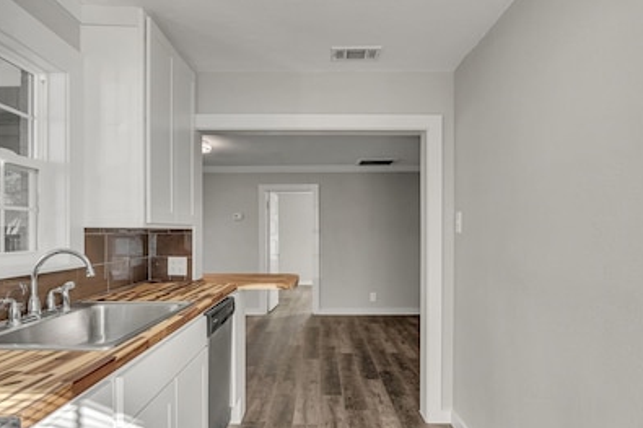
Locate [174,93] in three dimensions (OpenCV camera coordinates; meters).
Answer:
(-0.82, -0.67, 2.69)

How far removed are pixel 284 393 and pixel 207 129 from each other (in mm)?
2049

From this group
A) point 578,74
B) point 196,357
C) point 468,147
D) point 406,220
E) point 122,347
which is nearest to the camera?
point 122,347

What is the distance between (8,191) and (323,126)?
1823 mm

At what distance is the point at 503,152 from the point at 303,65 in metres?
1.38

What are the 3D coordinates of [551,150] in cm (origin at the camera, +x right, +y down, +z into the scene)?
(88, -24, 186)

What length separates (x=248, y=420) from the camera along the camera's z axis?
3073 mm

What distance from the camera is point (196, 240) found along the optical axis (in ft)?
10.2

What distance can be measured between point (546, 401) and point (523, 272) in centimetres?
53

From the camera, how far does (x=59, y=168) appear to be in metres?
2.16

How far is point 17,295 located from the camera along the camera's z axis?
1.85 metres

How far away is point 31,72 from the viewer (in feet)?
6.79

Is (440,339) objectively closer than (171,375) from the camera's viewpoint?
No

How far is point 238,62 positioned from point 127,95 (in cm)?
91

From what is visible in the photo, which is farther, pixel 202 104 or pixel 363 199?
pixel 363 199

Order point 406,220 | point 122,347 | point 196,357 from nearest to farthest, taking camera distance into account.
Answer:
point 122,347 → point 196,357 → point 406,220

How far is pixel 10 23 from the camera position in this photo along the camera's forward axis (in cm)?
179

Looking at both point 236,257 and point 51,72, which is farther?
point 236,257

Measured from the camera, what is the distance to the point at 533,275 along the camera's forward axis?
199 centimetres

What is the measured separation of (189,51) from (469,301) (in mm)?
2215

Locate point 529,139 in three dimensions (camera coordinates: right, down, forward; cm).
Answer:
(88, -31, 204)

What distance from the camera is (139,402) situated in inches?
57.4

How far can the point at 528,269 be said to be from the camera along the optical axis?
204cm
